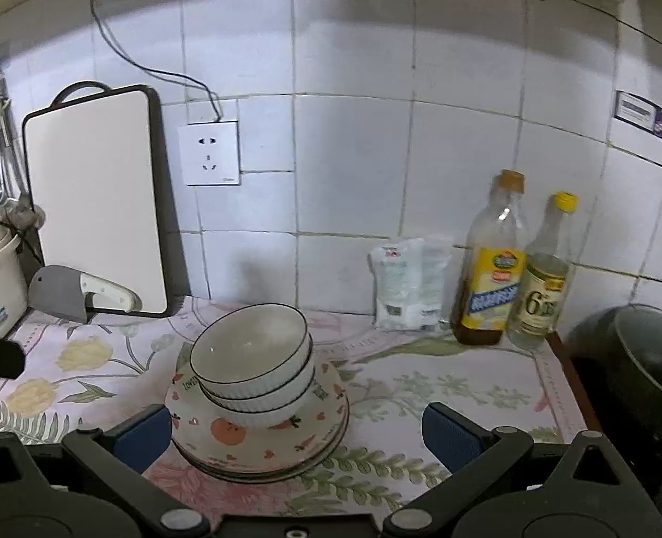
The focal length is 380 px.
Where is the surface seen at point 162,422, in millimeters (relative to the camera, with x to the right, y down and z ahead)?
(-56, 50, 114)

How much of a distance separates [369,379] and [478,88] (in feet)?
1.362

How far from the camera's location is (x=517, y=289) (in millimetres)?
555

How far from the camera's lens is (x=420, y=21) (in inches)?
16.45

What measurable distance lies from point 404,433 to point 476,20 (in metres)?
0.526

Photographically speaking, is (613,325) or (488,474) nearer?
(488,474)

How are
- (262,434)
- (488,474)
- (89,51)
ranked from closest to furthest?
(488,474) → (262,434) → (89,51)

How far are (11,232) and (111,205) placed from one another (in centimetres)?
22.9

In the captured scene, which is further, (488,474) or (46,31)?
(46,31)

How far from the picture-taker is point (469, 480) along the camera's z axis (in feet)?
0.212

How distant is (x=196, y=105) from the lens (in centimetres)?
49.3

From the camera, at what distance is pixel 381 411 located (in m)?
0.450

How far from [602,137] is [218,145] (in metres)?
0.559

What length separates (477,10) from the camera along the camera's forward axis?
0.399 meters

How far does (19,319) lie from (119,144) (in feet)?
1.281

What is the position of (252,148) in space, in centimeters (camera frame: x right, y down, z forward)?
(-10.6, -17.0, 52.1)

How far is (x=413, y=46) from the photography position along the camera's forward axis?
0.436 metres

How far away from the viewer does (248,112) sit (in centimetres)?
49.6

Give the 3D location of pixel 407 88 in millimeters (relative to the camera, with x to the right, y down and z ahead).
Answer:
(103, -236, 465)

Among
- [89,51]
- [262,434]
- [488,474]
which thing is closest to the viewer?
[488,474]

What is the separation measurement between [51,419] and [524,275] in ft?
2.301

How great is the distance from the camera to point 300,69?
0.464 metres

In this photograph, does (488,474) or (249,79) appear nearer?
(488,474)
